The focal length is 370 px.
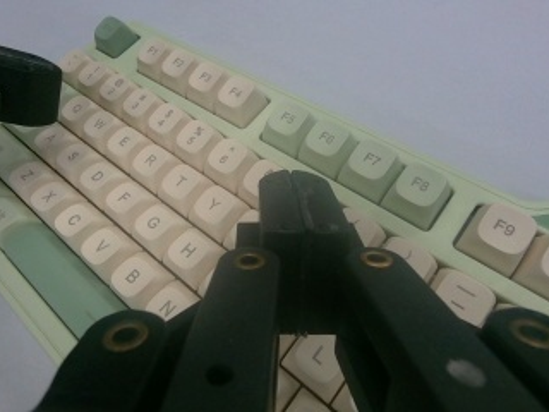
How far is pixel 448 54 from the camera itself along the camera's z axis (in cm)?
21.7

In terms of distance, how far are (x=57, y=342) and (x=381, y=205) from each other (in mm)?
124

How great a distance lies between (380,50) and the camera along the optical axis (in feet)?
0.740

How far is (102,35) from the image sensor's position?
0.197 metres

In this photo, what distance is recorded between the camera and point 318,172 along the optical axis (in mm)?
146

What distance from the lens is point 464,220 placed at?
0.129m

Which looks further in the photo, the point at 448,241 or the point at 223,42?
the point at 223,42

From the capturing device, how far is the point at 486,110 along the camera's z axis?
0.193 meters

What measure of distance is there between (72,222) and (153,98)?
0.065 meters

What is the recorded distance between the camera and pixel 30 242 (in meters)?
0.143

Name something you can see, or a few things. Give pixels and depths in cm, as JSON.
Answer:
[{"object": "keyboard", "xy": [347, 143], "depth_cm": 14.0}]

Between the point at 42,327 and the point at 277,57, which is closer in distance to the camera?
the point at 42,327

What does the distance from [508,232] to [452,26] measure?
0.554 ft

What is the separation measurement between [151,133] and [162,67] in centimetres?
3.7

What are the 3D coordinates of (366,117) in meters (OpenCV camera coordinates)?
(0.048, -0.047, 0.199)

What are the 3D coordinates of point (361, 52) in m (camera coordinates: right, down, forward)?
(0.052, -0.093, 0.226)

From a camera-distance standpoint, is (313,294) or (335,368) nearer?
(313,294)

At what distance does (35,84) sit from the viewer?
0.132 metres
